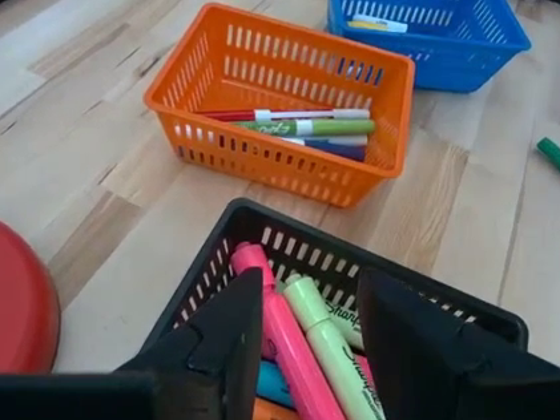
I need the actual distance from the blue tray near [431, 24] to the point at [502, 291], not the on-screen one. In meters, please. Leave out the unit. 0.275
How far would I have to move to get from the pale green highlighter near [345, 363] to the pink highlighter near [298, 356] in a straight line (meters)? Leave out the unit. 0.021
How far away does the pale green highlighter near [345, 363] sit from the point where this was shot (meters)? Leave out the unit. 0.196
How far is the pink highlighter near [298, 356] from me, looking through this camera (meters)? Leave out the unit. 0.197
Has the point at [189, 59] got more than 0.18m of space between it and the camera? yes
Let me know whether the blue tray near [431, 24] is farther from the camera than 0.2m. yes
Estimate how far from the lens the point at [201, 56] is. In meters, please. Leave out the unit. 0.311
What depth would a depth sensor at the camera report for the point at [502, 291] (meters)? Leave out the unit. 0.273
